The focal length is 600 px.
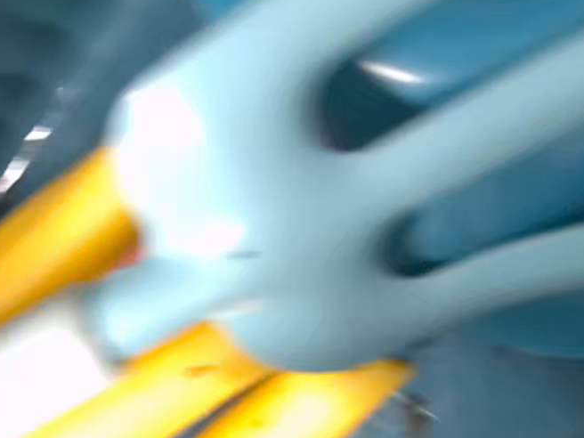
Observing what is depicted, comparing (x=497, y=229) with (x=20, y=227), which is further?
(x=20, y=227)

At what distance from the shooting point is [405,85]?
9.8 cm

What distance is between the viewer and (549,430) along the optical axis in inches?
5.69

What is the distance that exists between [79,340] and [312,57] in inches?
2.18

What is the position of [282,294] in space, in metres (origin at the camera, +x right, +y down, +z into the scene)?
(-0.003, 0.011, 0.100)

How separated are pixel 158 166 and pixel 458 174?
44 millimetres

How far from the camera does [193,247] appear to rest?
0.095m

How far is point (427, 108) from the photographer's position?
9.8 centimetres

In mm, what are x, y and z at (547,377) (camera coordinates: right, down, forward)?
(50, 31, 143)

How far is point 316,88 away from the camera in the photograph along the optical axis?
0.091 metres

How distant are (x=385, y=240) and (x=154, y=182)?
3.7 centimetres

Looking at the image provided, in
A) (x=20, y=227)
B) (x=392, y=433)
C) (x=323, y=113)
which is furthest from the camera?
(x=392, y=433)

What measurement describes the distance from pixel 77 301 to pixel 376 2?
0.062 m

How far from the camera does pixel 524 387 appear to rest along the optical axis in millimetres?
144

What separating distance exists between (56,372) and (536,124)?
0.266 feet

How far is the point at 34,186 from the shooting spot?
0.533 ft

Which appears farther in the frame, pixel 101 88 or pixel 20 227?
pixel 101 88

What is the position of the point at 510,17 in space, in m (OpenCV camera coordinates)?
(0.028, -0.026, 0.096)

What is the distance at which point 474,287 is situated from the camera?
0.106 meters

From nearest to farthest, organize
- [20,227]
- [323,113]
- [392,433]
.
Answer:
[323,113], [20,227], [392,433]

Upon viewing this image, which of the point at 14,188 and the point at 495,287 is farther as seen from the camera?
the point at 14,188

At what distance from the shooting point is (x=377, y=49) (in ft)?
0.314

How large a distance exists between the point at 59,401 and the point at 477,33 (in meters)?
0.085
